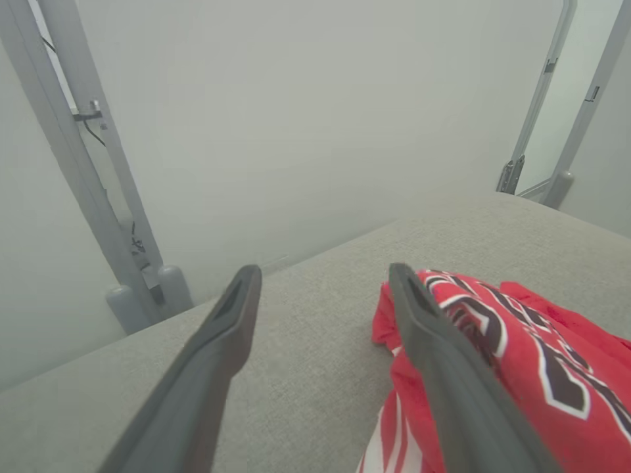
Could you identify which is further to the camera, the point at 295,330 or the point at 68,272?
the point at 68,272

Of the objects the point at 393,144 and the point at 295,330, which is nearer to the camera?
the point at 295,330

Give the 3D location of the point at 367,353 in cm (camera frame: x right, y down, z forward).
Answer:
(4.0, 8.9, 25.0)

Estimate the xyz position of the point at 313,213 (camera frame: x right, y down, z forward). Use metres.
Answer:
(-0.002, -0.046, 0.666)

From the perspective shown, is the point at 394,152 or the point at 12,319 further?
the point at 394,152

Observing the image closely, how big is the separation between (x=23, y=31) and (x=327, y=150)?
0.425 meters

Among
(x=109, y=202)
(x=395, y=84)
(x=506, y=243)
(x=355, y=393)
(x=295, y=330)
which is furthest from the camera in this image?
(x=395, y=84)

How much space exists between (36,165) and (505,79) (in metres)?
0.927

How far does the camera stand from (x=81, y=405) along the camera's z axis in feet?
0.751

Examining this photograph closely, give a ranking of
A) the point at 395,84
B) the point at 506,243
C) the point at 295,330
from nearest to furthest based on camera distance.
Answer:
1. the point at 295,330
2. the point at 506,243
3. the point at 395,84

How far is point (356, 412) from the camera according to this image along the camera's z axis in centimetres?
21.1

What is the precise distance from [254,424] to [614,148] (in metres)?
0.843

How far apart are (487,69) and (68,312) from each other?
0.929 m

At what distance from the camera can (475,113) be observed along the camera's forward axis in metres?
0.772

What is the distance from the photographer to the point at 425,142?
0.732 meters

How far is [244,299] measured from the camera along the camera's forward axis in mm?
87

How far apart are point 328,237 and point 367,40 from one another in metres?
0.389

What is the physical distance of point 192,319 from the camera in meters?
0.302

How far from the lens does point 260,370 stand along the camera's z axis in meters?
0.242

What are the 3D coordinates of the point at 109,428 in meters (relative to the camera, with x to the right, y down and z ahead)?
(-0.132, 0.124, 0.213)

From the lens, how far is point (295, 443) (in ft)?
0.649

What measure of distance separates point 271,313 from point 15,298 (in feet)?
1.275

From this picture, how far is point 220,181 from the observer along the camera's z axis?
1.713 feet
